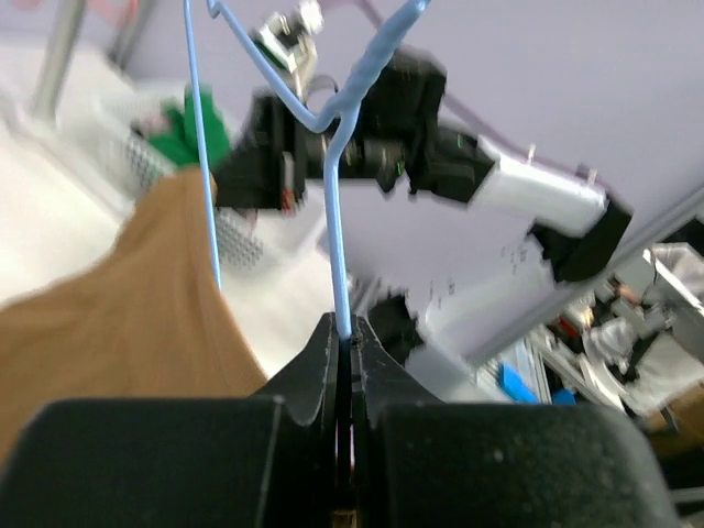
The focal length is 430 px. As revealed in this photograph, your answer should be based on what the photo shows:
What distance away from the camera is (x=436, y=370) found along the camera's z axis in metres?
0.889

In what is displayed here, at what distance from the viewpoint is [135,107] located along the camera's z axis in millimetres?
644

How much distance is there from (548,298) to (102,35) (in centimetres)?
103.6

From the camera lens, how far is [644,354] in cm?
132.2

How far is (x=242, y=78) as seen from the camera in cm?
88.1

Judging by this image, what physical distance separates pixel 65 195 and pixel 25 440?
665mm

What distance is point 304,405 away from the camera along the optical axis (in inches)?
2.92

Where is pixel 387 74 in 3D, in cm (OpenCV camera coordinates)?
(2.8, -16.1, 35.4)

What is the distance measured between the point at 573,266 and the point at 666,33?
0.446 m

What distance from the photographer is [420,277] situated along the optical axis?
0.939 meters

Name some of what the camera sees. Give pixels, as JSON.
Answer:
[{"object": "tan cloth", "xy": [109, 307]}]

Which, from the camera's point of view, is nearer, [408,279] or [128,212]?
[128,212]

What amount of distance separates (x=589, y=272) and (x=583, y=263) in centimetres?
1.9

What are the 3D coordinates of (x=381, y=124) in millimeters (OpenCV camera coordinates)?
(24, -126, 378)

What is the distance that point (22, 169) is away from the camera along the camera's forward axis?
0.560 meters

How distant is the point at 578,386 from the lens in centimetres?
134.8

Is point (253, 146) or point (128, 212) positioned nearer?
point (253, 146)

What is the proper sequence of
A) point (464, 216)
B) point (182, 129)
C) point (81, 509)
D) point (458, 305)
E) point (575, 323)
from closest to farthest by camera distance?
point (81, 509), point (458, 305), point (182, 129), point (464, 216), point (575, 323)
